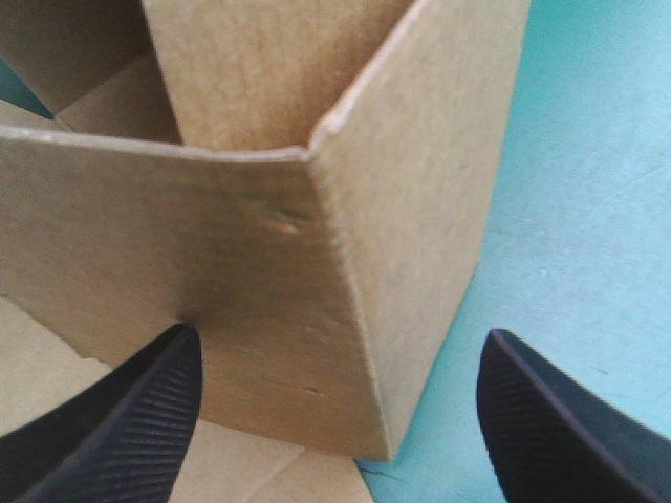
**What is the distance between the camera and the point at (49, 432)? Use millimeters. Roughly is fine.**
75 mm

**What is the distance between the camera and the point at (274, 289)? Use millimeters. Roughly is fine.**
97 mm

**What is the distance between the camera and the box located at (252, 252)? Use millimeters. Roughly is fine.**
87 mm

**What is the distance between the camera and the point at (257, 301)? Use millimeters. Roughly is fine.**
103 mm

**What is the distance between the camera and the point at (639, 115)? Use millimeters. Roughly is fine.**
280 mm

**What is the distance between the camera and the point at (35, 447)? Use millimeters. Roughly is fine.**
70 mm

**I need the depth offset of the point at (596, 122) relative to the point at (196, 367), please. Use millimeters. Roughly is fine.**
166 mm

**Work out how far the box located at (252, 252) is from the point at (639, 115). Use millimeters. Roughly is fine.**
270 mm

